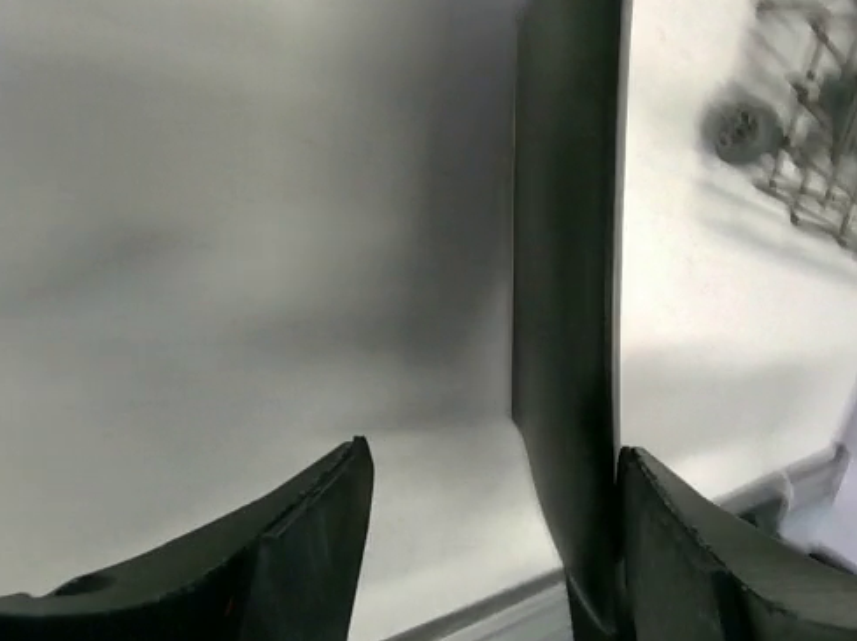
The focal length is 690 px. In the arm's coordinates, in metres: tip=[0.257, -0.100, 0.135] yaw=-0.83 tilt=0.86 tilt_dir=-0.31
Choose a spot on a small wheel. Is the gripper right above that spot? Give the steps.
Small wheel: at (743, 133)
Going straight down, the gripper lands at: (235, 298)
Gap right in the picture: about 0.266 m
Gap up in the picture: about 0.030 m
Picture right, in the arm's axes = (cos(yaw), sin(yaw)) = (cos(-0.83), sin(-0.83)) = (0.675, -0.738)
Picture up, in the arm's axes = (-sin(yaw), cos(yaw)) = (0.738, 0.675)
Move = gap right * picture right + gap up * picture up = 0.266 * (0.675, -0.738) + 0.030 * (0.738, 0.675) = (0.202, -0.176) m
Target = tip + move = (0.257, -0.100) + (0.202, -0.176) = (0.459, -0.276) m
Length of the move = sqrt(0.202^2 + (-0.176)^2) = 0.268 m
Lined up (within 0.02 m)? 0.268 >= 0.02, so no
